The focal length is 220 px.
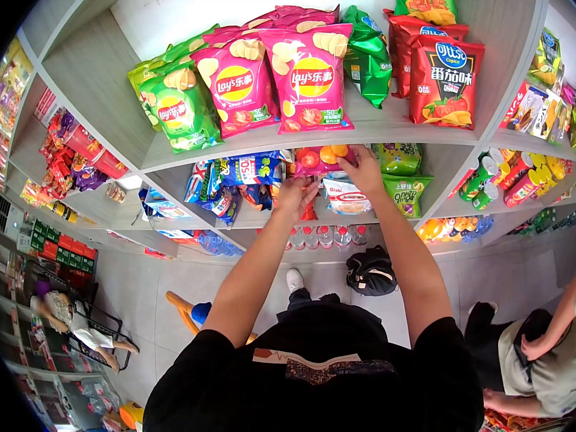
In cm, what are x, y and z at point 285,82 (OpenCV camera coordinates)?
(-0.8, -20.9, 30.0)

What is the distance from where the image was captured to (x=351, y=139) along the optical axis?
0.361 m

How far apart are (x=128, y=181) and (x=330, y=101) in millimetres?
1267

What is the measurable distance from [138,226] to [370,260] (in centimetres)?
119.8

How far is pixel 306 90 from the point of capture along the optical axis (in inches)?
11.59

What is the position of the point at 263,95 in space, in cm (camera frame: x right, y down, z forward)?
(-4.6, -21.2, 35.0)

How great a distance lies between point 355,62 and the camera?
1.065ft

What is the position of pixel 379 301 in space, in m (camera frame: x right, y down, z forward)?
(0.555, 0.531, 1.207)

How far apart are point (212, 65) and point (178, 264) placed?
1.637 metres

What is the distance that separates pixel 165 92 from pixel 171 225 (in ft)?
2.499

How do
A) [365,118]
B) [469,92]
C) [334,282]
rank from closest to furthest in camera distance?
[469,92] → [365,118] → [334,282]

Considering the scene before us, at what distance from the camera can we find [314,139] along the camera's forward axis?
370mm

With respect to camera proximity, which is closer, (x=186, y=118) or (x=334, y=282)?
(x=186, y=118)

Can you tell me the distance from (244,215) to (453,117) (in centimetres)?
73.0

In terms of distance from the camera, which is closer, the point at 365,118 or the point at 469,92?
the point at 469,92

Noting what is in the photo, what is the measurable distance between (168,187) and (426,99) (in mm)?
666

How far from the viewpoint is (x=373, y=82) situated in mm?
342

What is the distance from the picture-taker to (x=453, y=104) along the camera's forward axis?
26.0cm

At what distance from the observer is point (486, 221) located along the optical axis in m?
0.959

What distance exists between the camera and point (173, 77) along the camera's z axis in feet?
0.920

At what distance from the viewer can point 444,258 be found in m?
1.225

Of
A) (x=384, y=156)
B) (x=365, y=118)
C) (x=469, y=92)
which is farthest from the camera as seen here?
(x=384, y=156)
